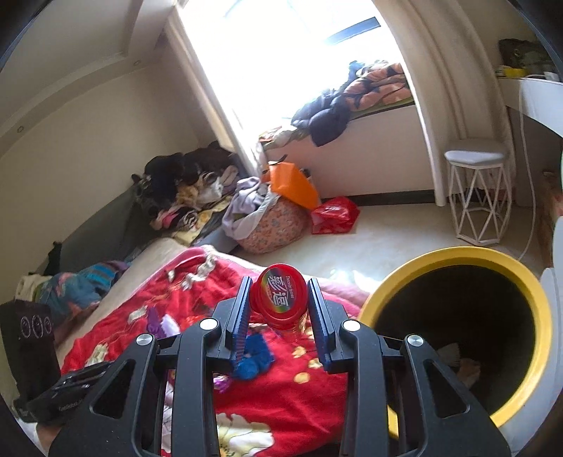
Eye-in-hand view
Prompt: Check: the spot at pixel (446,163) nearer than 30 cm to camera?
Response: No.

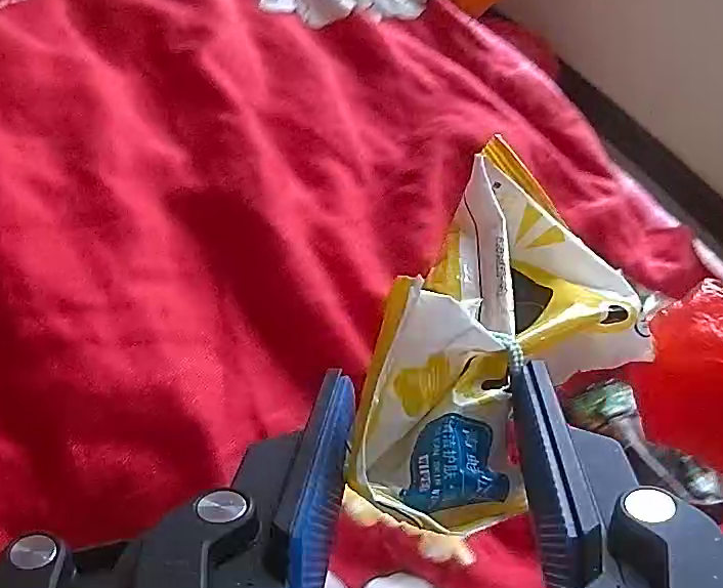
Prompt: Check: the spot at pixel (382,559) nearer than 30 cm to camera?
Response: Yes.

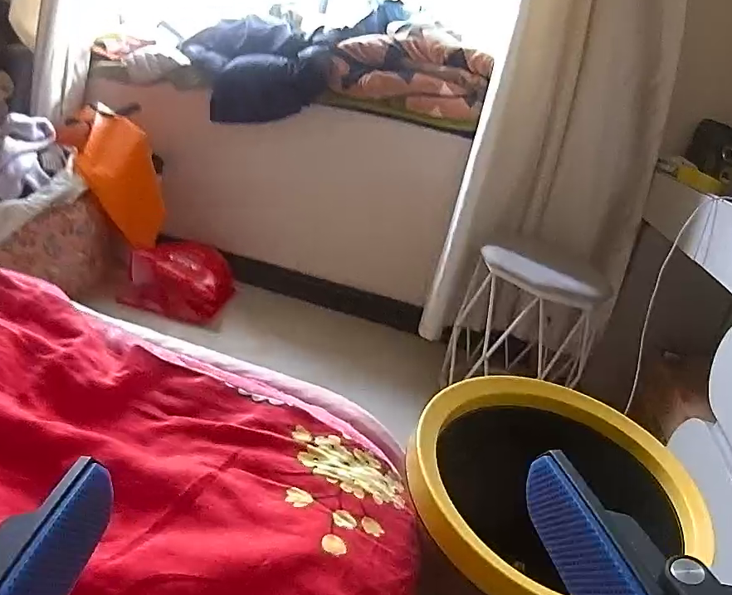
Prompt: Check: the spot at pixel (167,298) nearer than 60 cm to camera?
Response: No.

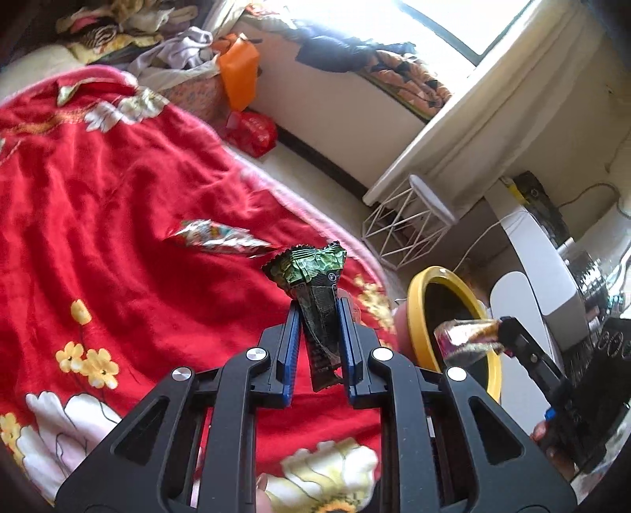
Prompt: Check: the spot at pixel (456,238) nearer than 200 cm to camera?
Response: Yes.

